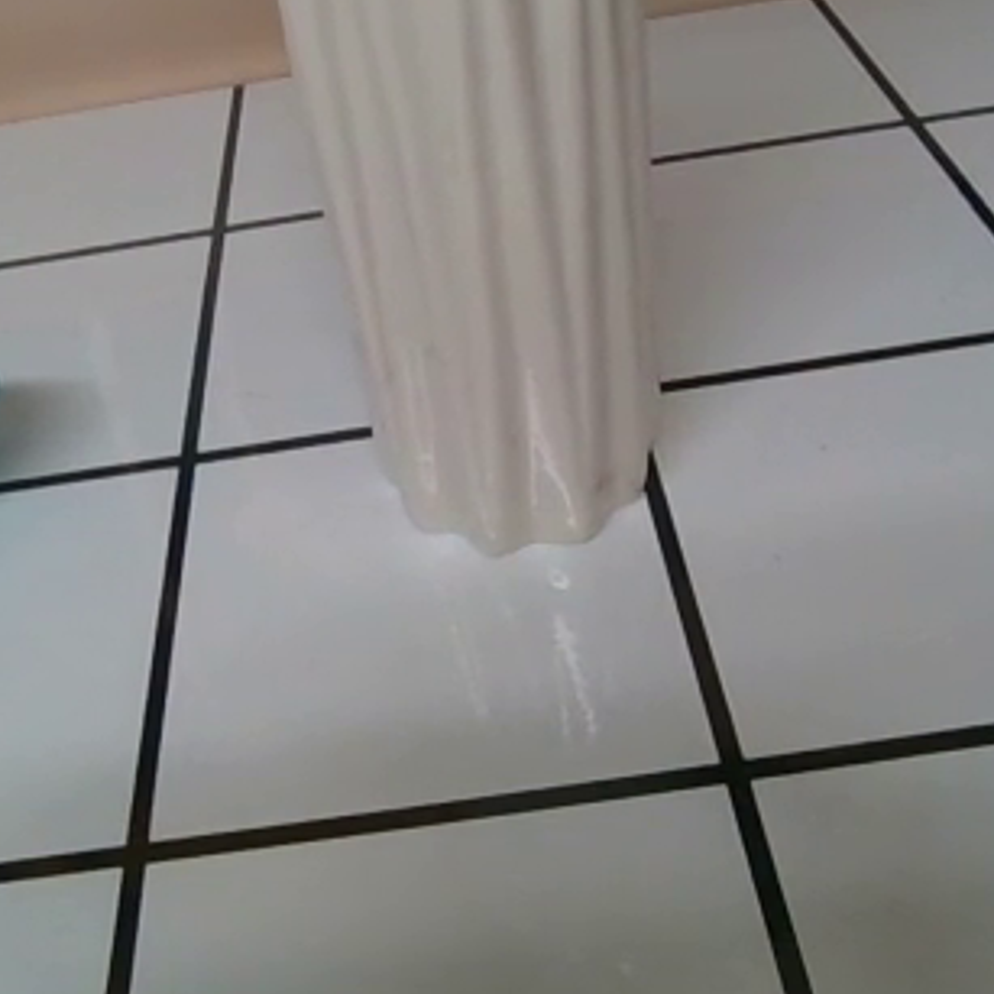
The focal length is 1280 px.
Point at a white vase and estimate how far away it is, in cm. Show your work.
Position in the image: (458, 98)
Endpoints: (297, 87), (647, 67)
Size in pixels = √((647 − 297)² + (87 − 67)²) = 351 px
True size ≈ 5.6 cm
Depth = focal length × true size ÷ size in pixels = 1280 × 5.6 ÷ 351 = 20.4 cm
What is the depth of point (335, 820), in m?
0.212
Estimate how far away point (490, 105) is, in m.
0.193
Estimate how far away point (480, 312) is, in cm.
21.6
